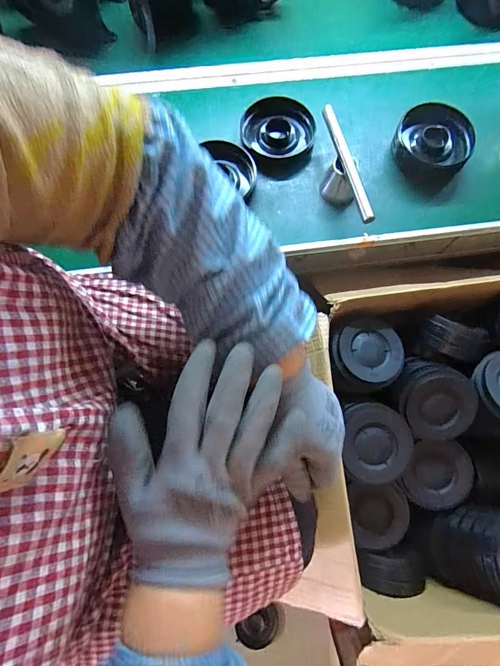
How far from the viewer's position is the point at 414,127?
558 mm

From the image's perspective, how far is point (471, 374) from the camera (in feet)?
1.781

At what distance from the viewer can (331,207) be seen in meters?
0.558

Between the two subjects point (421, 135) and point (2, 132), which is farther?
point (421, 135)

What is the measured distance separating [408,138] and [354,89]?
145 mm

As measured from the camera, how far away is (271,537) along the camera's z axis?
0.353 meters

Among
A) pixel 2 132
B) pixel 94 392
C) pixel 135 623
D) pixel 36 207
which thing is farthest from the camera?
pixel 94 392

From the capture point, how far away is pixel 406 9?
667mm

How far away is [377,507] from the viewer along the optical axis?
57.5cm

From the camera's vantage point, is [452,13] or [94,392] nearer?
[94,392]

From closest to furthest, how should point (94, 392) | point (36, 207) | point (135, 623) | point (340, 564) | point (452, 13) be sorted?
point (36, 207), point (135, 623), point (94, 392), point (340, 564), point (452, 13)

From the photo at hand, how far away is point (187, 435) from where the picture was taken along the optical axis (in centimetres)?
24.4

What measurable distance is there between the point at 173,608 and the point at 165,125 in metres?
0.312

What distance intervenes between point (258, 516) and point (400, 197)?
51.9cm

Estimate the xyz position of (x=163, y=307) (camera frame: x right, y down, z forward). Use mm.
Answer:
(-95, -29, 404)

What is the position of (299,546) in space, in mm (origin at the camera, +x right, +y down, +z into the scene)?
(52, 216, 355)

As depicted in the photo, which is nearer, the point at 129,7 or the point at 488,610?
the point at 488,610

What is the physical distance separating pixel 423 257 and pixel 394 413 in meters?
0.354

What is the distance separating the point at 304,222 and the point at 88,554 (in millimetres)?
491

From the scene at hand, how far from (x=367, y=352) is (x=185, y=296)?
0.385 m

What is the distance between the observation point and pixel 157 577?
233 mm

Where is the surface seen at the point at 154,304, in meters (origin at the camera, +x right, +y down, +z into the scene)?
(-0.107, -0.033, 0.410)

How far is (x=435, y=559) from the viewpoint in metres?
0.533
